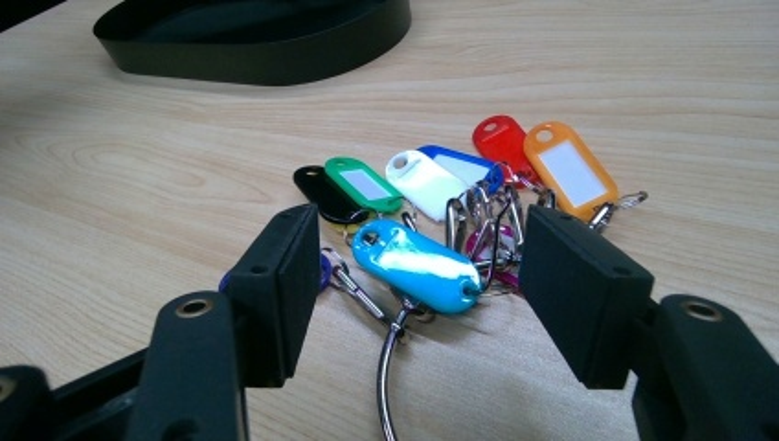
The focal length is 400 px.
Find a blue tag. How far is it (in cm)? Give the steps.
Location: (417, 267)
Edges: (354, 235), (477, 297)
Apparent size = √((477 − 354)² + (297 − 235)²) = 138 px
Real size ≈ 4.8 cm
Depth = focal length × real size ÷ apparent size = 400 × 4.8 ÷ 138 = 13.9 cm
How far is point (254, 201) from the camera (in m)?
0.198
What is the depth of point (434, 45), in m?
0.274
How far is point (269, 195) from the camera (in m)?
0.199
